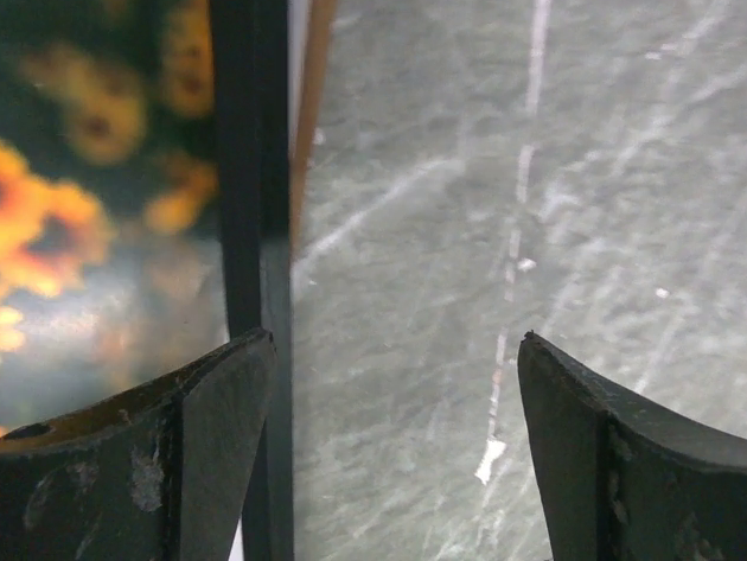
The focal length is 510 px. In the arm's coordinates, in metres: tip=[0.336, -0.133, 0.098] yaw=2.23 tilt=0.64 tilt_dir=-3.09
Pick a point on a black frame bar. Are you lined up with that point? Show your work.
Black frame bar: at (250, 148)
Where the gripper would land if lowered straight down: (321, 250)
Offset right in the image ~ -0.026 m
Offset up in the image ~ 0.046 m
Image right, in the arm's axes = (cos(yaw), sin(yaw)) = (cos(2.23), sin(2.23)) = (-0.612, 0.790)
Image up, in the arm's axes = (-sin(yaw), cos(yaw)) = (-0.790, -0.612)
Move = offset right * image right + offset up * image up = -0.026 * (-0.612, 0.790) + 0.046 * (-0.790, -0.612) = (-0.020, -0.049) m
Target = tip + move = (0.336, -0.133) + (-0.020, -0.049) = (0.316, -0.182) m
Length of the move = sqrt((-0.020)**2 + (-0.049)**2) = 0.053 m
Lined up (within 0.02 m)? 0.053 >= 0.02, so no
